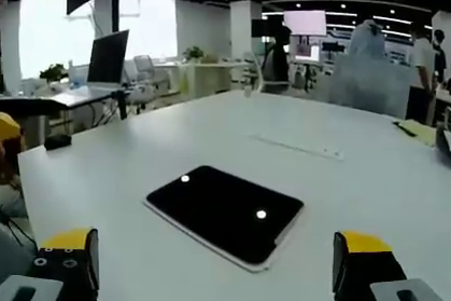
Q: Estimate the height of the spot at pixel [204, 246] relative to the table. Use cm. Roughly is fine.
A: Its height is 0 cm.
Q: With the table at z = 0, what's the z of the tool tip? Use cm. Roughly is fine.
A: The tips are 14 cm up.
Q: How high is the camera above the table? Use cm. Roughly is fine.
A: The camera is at 24 cm.
